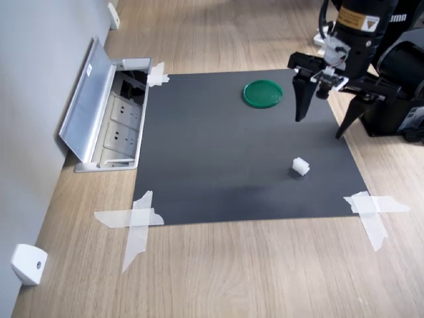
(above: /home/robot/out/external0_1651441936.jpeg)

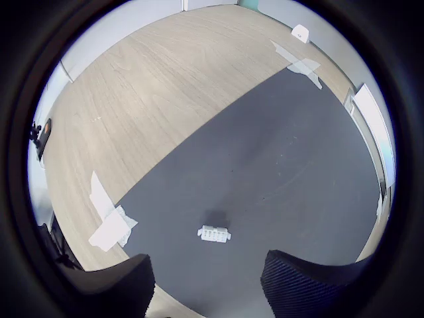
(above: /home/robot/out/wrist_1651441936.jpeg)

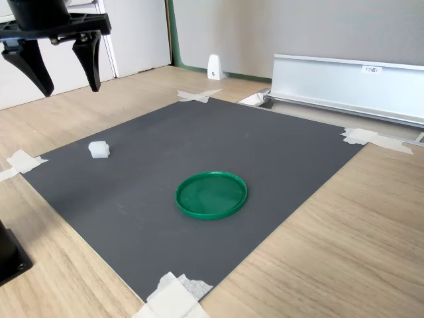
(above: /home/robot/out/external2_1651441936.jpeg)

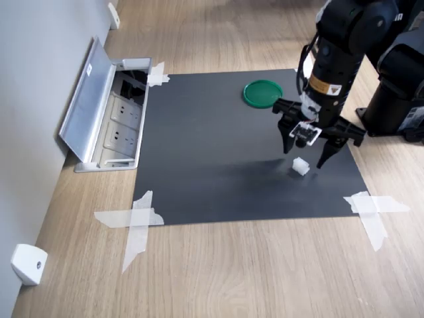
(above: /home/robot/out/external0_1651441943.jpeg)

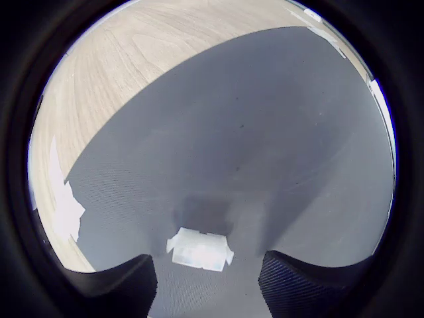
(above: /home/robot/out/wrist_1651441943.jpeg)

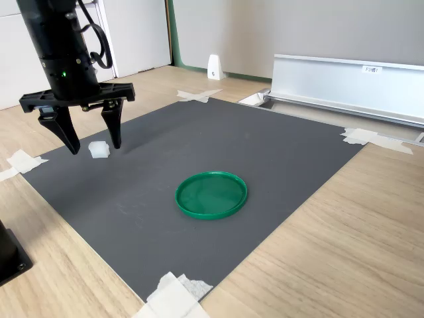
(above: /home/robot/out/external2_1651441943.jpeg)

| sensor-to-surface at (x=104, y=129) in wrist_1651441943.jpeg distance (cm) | 9.6 |
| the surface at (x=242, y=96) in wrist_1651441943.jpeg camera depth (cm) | 10.1 |
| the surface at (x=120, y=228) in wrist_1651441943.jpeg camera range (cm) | 9.1 |
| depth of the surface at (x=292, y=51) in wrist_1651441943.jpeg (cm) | 10.8 |
